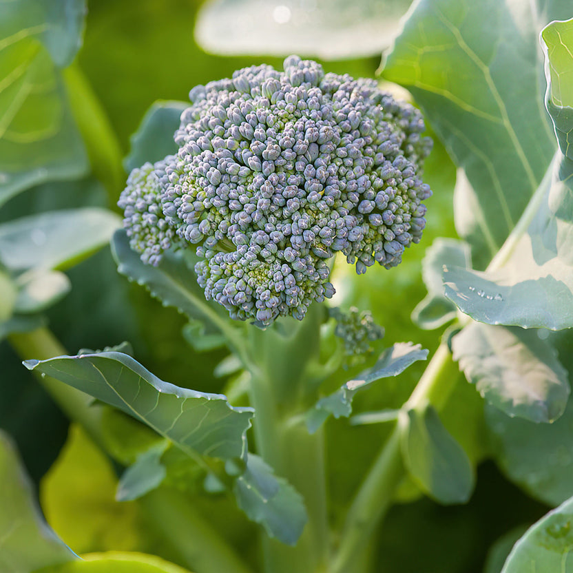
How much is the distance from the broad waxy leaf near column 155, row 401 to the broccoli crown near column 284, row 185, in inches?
2.9 in
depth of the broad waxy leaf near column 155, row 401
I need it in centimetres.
26.9 cm
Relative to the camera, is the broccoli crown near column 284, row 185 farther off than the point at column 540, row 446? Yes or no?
no
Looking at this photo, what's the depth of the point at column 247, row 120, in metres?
0.271 m
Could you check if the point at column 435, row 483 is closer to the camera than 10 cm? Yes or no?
no
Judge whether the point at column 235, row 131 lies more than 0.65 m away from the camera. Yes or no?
no
